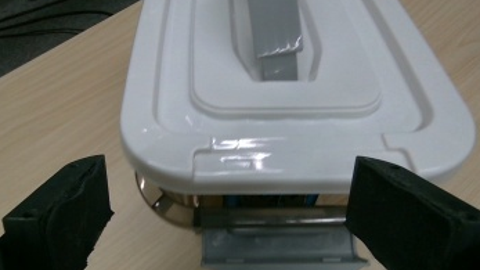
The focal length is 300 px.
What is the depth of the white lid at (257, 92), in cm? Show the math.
True size ≈ 19.8 cm
Endpoints: (126, 92), (455, 92)
Size in pixels = 455 − 126 = 329 px
Depth = focal length × true size / size in pixels = 300 × 19.8 / 329 = 18.1 cm
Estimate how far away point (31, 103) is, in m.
0.356
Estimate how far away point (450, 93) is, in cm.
17.8
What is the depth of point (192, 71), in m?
0.197
